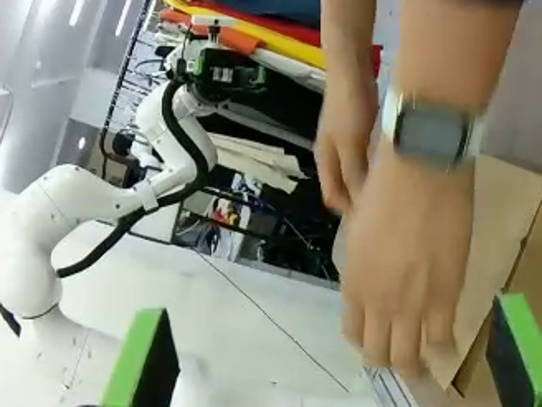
Seen from the camera, the spot at pixel x=207, y=63 lies at a depth of 94 centimetres.
Seen from the camera, the spot at pixel x=435, y=239 lies at a depth of 34 centimetres.
Seen from the camera, the spot at pixel x=270, y=134 lies at a depth of 217 centimetres.
Seen from the camera, the spot at pixel x=278, y=98 lies at a depth of 206 centimetres.
